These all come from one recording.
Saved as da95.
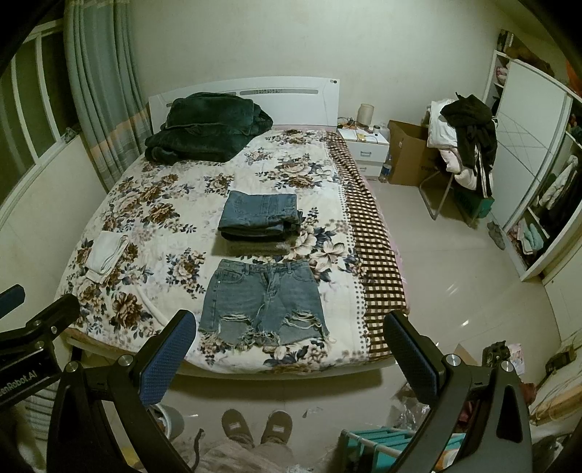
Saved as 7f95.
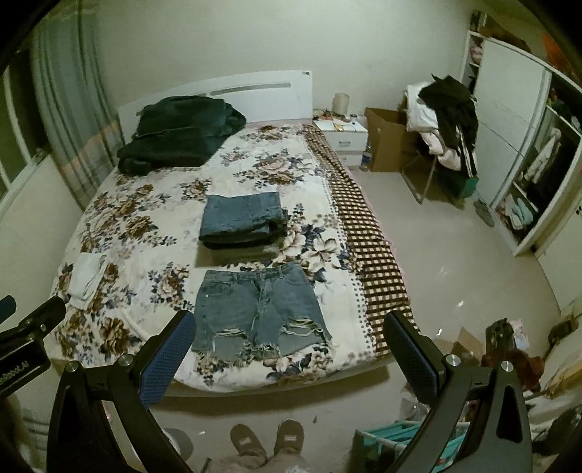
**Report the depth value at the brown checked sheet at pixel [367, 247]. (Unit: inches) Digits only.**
34.2

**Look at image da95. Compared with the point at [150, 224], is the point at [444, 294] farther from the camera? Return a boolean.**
true

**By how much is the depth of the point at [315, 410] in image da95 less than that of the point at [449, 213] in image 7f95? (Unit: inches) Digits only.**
37.5

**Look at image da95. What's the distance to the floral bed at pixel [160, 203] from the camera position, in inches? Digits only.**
43.8

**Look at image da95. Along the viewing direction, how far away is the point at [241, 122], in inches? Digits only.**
62.2

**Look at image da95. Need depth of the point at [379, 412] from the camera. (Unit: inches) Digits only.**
33.7

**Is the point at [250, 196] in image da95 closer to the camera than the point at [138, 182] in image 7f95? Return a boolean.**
true

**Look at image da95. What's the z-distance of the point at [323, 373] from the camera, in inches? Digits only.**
29.2

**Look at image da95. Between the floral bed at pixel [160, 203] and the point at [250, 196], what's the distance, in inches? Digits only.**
23.7

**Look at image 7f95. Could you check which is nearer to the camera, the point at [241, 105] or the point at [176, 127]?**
point at [176, 127]

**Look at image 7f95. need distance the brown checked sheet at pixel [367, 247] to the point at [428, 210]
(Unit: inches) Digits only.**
56.8

